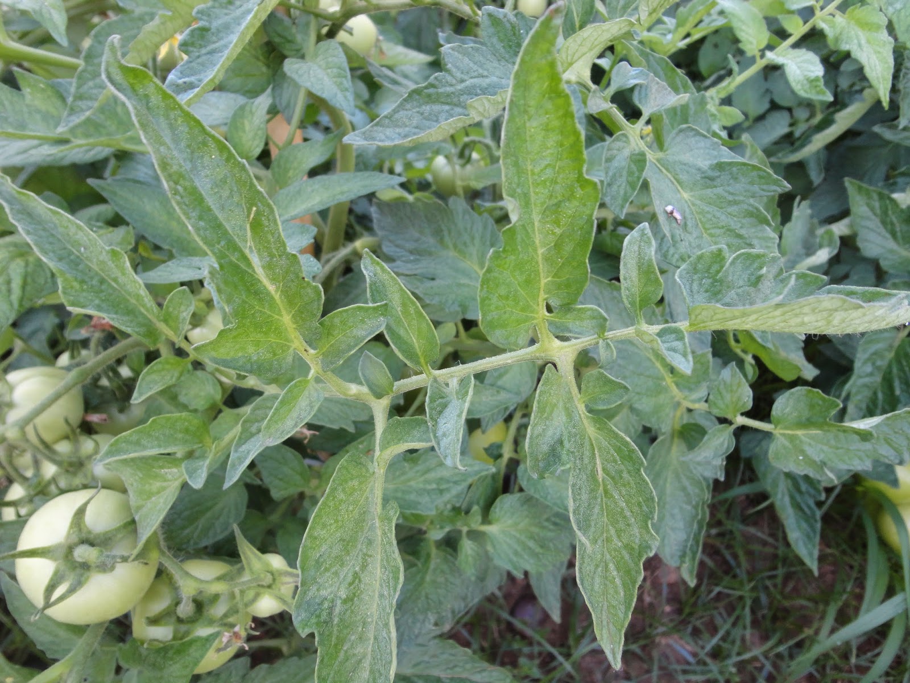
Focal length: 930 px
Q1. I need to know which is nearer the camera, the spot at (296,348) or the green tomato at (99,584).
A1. The spot at (296,348).

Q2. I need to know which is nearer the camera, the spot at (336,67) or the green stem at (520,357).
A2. The green stem at (520,357).

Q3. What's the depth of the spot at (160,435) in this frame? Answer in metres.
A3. 0.34 metres.

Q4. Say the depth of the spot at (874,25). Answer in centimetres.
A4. 40 centimetres.

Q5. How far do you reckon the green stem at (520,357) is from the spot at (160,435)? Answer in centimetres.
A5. 14 centimetres.

